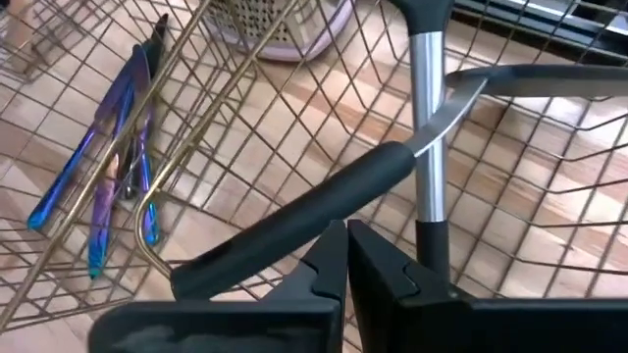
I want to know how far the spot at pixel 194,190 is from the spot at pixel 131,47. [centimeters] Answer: Somewhere around 21.4 centimeters.
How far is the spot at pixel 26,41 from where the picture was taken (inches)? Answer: 16.1 inches, roughly.
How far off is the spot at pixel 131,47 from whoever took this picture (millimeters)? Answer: The camera is 372 millimeters from the spot at pixel 131,47.
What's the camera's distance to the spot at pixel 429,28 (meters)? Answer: Somewhere near 0.158 meters.
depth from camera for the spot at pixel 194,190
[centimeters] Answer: About 29.2 centimeters.
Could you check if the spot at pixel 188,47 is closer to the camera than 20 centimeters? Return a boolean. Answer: False
